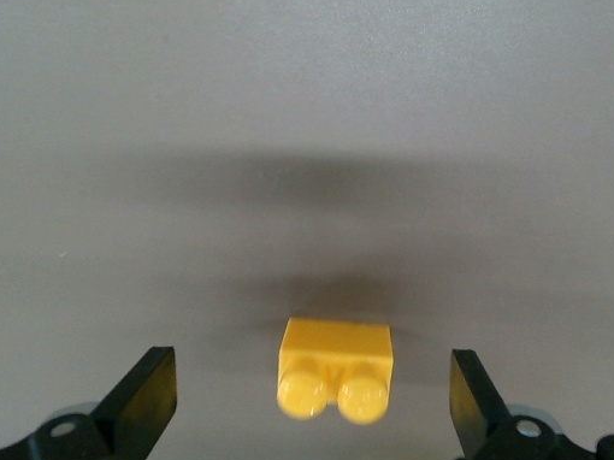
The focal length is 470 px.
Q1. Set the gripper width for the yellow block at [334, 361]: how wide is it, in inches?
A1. 2.3 in.

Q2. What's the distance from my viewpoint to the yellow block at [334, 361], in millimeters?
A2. 250 mm.

